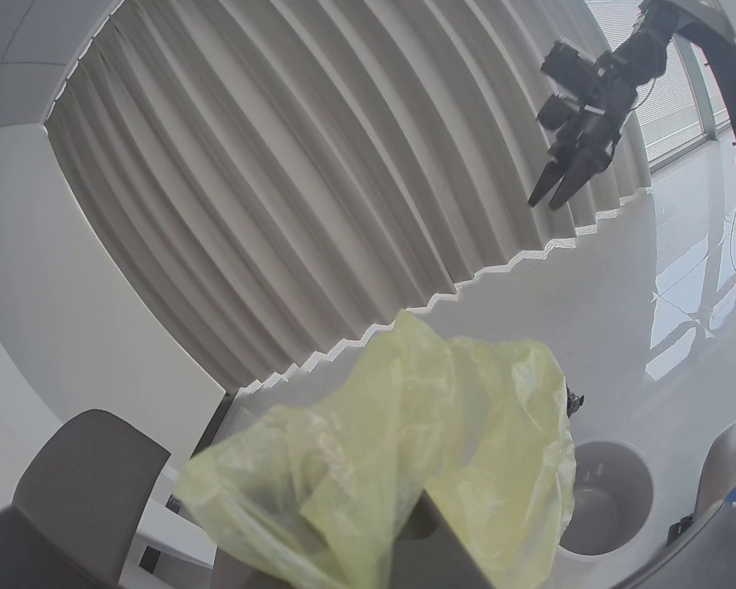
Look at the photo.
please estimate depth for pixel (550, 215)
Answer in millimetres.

1226 mm

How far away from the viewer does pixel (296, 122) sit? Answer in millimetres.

1115 mm

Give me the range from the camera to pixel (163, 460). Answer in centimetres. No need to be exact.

36 cm

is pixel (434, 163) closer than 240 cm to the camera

yes

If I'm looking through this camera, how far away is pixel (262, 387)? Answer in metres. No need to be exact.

1.79 m

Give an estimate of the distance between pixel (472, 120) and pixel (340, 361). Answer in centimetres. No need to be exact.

153 cm

